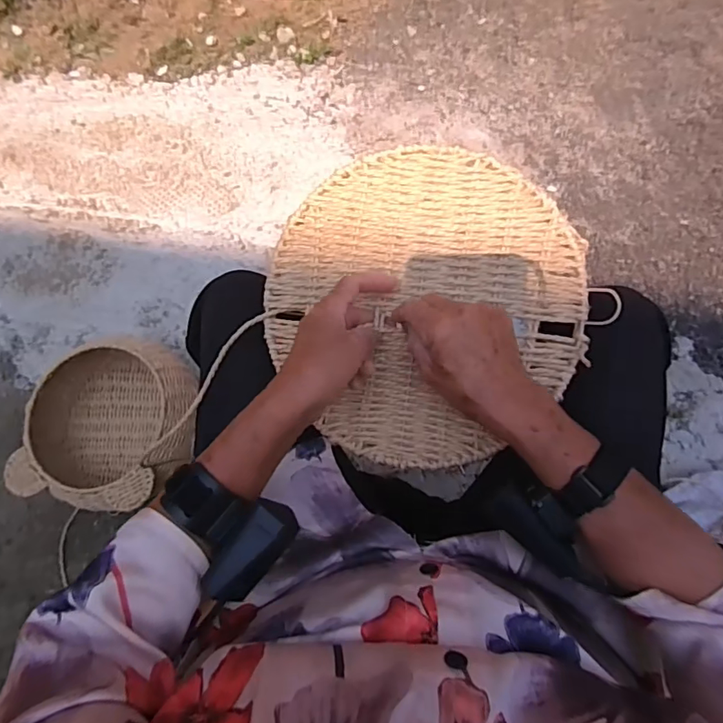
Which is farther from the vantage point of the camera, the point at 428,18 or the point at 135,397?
the point at 428,18

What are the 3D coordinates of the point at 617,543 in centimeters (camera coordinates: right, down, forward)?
(17.4, 12.4, 33.9)

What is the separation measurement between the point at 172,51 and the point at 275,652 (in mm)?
1638

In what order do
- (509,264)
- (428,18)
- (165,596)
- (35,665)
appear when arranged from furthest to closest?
(428,18)
(509,264)
(165,596)
(35,665)

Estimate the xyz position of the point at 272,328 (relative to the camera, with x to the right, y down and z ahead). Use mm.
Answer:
(-83, -30, 466)

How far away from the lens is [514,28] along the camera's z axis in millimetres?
1375

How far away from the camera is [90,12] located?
1.509 m

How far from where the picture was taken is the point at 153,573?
323 mm

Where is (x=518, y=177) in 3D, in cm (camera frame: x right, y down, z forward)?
(13.5, -15.8, 43.0)

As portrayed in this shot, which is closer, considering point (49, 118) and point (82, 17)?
point (49, 118)

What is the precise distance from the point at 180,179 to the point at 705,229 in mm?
1217

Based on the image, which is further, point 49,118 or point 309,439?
point 49,118

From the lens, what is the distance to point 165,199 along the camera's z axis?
119.5cm

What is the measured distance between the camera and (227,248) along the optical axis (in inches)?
43.99

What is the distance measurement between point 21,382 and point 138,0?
1.236 metres

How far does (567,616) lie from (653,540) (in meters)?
0.100

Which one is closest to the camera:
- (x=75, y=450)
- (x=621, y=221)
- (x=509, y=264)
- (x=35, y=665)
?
(x=35, y=665)

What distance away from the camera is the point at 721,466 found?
2.966 feet

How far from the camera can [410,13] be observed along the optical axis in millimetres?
1408

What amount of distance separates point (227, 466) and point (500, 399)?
0.199 m

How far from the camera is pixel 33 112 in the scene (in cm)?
134.2

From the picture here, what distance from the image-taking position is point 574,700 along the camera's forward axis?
0.272m

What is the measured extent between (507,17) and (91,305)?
4.376 feet
